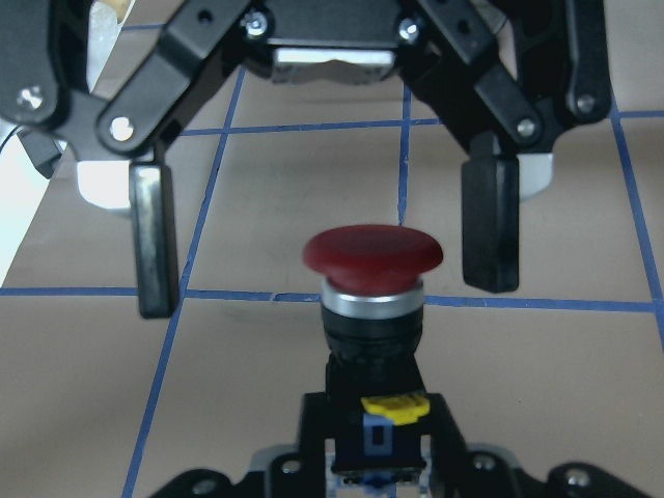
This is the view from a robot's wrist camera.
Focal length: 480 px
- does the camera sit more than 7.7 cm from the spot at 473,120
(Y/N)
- Y.
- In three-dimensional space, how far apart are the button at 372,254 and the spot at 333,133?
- 51.7 cm.
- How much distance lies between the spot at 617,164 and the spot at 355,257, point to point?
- 51.8 cm.
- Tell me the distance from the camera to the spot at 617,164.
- 52.7 cm.
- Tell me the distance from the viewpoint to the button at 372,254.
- 12.0 cm.
